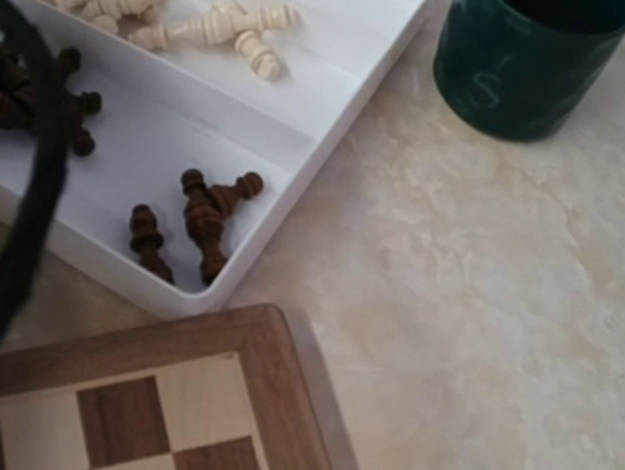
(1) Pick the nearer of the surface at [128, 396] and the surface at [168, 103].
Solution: Going with the surface at [128, 396].
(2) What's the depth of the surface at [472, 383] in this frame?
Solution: 12.6 in.
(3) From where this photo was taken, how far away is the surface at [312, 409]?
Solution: 10.9 in or so.
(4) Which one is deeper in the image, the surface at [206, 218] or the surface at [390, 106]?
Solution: The surface at [390, 106] sits farther back.
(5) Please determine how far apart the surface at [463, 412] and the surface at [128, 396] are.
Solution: Around 5.6 in, point to point.
